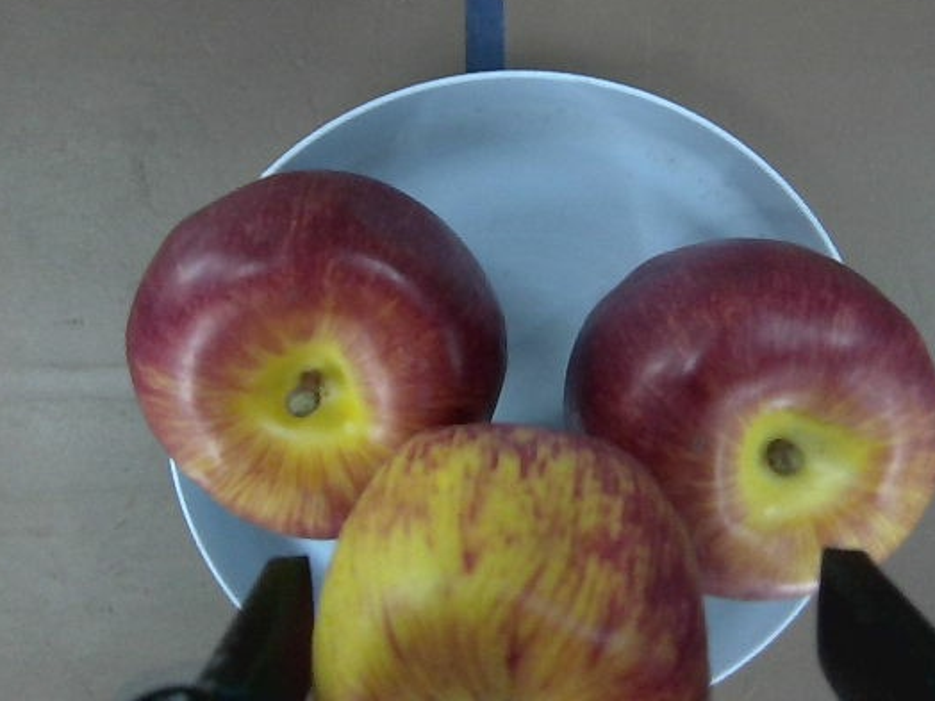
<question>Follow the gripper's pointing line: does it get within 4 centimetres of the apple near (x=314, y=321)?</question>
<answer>no</answer>
